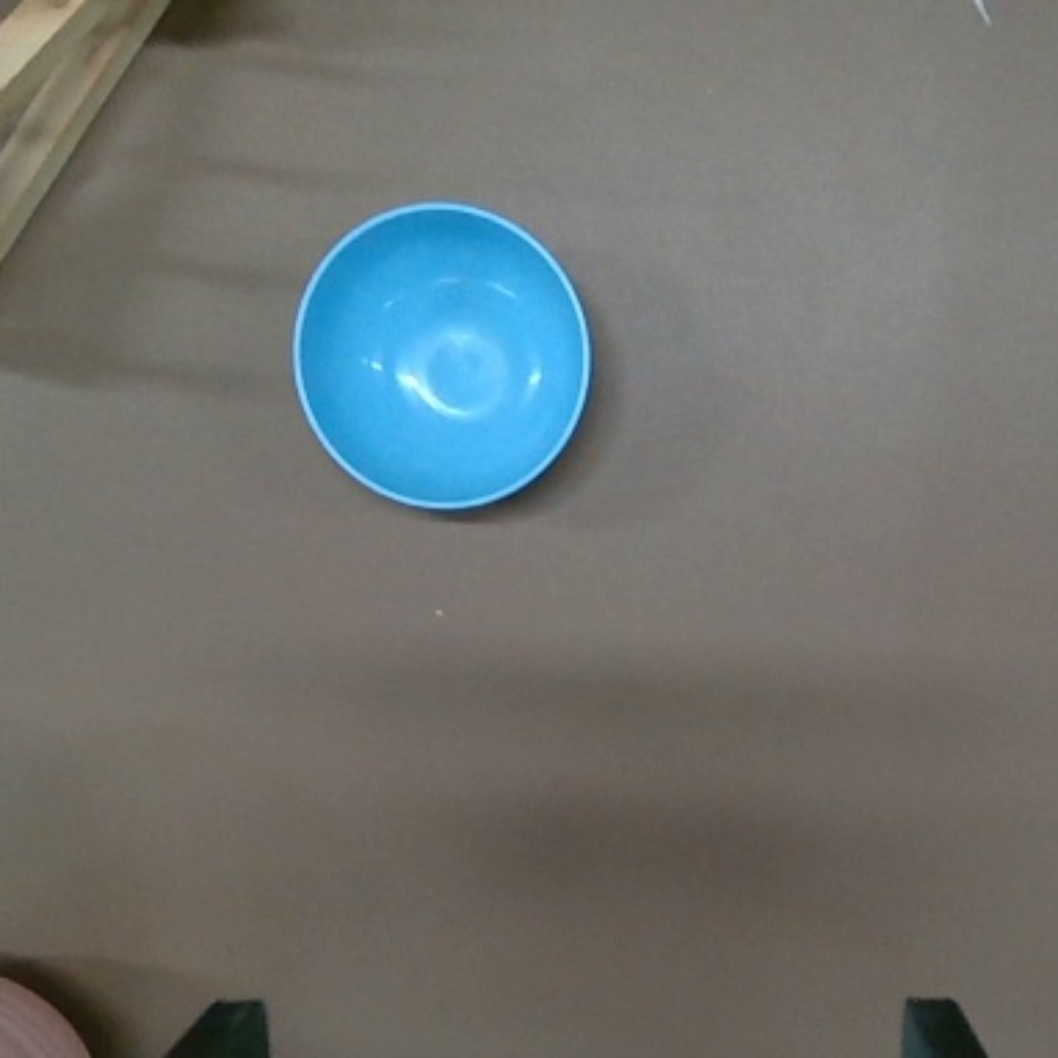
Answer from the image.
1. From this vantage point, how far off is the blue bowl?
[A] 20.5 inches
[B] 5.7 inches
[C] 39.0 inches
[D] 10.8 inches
A
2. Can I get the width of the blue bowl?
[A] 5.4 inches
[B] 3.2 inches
A
